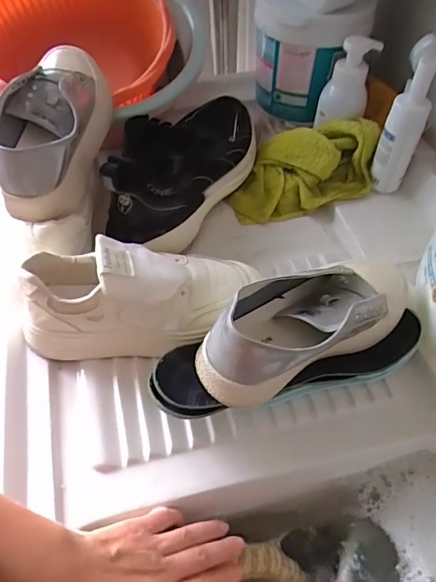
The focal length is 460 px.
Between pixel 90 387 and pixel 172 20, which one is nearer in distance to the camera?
pixel 90 387

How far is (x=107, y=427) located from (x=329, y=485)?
23.8cm

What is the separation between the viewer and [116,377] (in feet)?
1.614

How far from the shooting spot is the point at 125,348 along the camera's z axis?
0.491 metres

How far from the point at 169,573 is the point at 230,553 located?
7.1cm

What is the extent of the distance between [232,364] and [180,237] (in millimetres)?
242

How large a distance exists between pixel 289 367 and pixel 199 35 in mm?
487

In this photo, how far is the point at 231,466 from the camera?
442mm

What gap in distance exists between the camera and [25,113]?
1.651 feet

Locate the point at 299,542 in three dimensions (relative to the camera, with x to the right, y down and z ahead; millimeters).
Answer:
(81, 252, 458)

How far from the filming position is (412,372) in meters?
0.500

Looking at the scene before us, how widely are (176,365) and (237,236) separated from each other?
238 mm

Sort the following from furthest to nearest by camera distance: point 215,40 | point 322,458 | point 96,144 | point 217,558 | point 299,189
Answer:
1. point 215,40
2. point 299,189
3. point 96,144
4. point 322,458
5. point 217,558

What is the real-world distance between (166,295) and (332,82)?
424 mm

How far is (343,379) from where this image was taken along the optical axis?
18.17 inches

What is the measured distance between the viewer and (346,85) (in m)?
0.627

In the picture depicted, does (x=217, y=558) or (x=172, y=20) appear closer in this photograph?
(x=217, y=558)

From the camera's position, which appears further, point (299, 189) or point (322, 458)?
point (299, 189)

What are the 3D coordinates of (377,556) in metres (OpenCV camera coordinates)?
(0.154, 0.257, 0.442)

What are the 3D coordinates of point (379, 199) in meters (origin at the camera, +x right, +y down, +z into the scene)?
(0.230, -0.131, 0.653)

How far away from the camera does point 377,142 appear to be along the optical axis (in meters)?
0.631

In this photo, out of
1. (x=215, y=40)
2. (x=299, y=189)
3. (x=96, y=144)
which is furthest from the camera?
(x=215, y=40)

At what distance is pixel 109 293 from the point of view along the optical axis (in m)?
0.431
